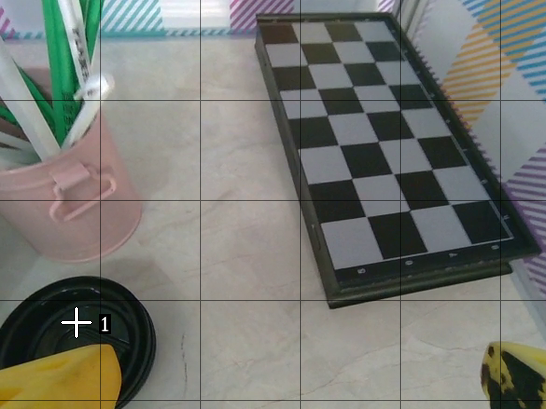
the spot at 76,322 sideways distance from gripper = left 14.9cm
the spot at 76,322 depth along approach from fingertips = 12.3cm
